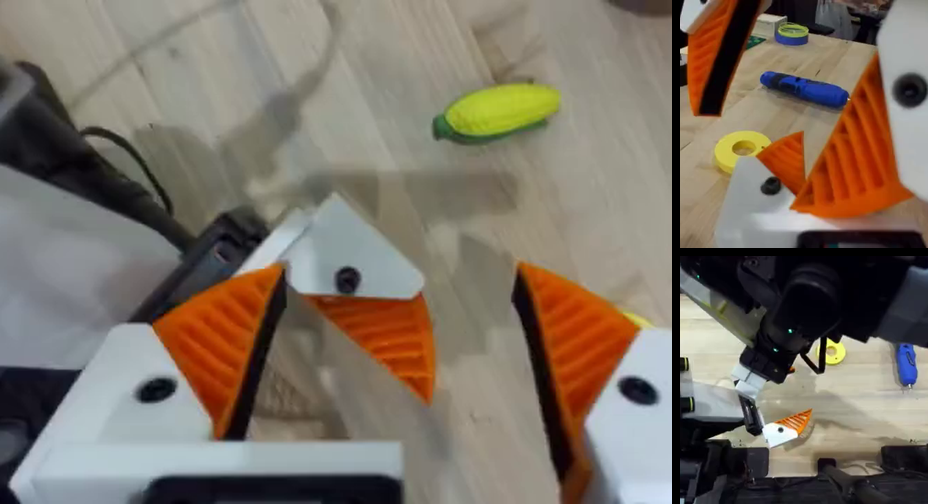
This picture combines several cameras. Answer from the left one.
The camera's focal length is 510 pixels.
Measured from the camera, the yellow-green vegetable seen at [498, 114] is 13 inches away.
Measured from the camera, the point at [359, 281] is 8 inches away.
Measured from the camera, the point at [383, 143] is 15 inches away.
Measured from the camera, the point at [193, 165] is 15 inches away.
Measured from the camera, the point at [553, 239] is 15 inches away.
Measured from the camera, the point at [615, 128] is 14 inches away.
